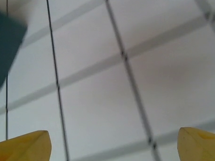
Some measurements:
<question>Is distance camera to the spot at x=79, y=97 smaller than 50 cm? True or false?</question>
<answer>true</answer>
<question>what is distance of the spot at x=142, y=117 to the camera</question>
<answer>19.1 cm</answer>
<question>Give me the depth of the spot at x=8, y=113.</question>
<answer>28.1 cm</answer>
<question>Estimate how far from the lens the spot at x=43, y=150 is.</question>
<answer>8.8 cm</answer>
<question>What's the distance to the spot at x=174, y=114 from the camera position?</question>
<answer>17.8 cm</answer>
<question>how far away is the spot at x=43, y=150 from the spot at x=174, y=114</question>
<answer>13.0 cm</answer>
